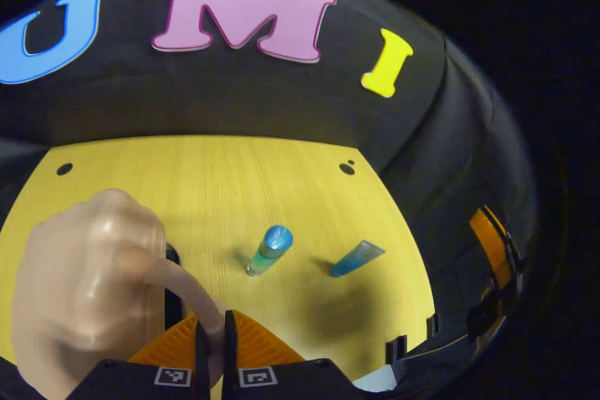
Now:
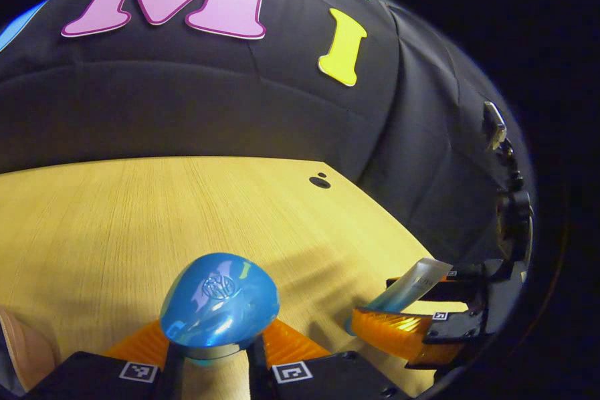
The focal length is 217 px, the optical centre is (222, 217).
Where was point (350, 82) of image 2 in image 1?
[388, 94]
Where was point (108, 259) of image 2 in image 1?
[208, 213]
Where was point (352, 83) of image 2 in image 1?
[389, 95]
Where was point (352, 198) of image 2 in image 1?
[370, 187]
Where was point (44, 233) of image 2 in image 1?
[159, 195]
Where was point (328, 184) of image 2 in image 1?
[352, 172]
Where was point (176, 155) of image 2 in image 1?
[243, 137]
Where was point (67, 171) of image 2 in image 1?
[160, 145]
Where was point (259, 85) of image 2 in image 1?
[311, 94]
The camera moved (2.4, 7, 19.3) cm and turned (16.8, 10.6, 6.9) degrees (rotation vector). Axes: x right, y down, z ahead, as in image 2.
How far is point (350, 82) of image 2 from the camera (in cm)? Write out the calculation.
Same point in image 1: (388, 94)
Lens distortion: too large to triangulate
Depth by eye: about 37.7 cm
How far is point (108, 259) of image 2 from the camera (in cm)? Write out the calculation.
Same point in image 1: (208, 213)
Lens distortion: too large to triangulate
Depth by eye: about 21.2 cm
